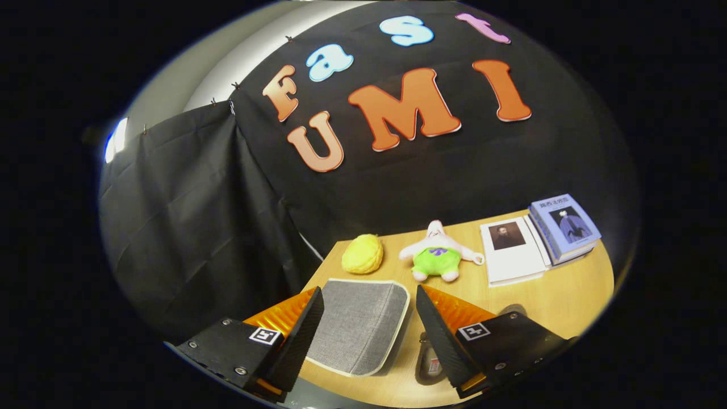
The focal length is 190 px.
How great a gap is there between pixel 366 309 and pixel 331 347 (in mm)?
121

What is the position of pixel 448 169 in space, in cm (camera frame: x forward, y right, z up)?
(66.5, 31.2, 19.0)

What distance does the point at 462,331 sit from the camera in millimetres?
67

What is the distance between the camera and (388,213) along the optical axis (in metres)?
0.88

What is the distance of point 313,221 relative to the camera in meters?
1.09

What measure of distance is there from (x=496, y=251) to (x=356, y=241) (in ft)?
1.61

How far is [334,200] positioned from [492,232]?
29.32 inches

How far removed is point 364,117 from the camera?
65.4 cm

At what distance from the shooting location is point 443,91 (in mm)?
496

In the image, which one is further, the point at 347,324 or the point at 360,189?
the point at 360,189

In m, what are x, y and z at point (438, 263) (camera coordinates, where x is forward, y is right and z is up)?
(0.465, 0.189, -0.162)

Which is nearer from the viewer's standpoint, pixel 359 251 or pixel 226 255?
pixel 359 251

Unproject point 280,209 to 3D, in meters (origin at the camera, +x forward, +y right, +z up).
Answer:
(1.047, -0.537, 0.015)

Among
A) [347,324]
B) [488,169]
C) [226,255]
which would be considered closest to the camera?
[347,324]

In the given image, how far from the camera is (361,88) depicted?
58.1cm

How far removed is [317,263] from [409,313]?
0.88 meters

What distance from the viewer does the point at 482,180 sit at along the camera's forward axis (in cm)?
63.5

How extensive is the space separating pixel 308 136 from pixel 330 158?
0.17 meters

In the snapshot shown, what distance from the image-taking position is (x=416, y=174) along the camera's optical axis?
72.7 cm

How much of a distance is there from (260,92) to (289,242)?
105.0 centimetres

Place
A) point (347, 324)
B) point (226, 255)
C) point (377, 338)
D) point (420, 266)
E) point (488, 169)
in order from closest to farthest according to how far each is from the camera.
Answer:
point (377, 338) < point (347, 324) < point (420, 266) < point (488, 169) < point (226, 255)

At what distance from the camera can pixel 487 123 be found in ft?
1.66

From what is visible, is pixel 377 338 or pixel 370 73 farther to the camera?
pixel 370 73
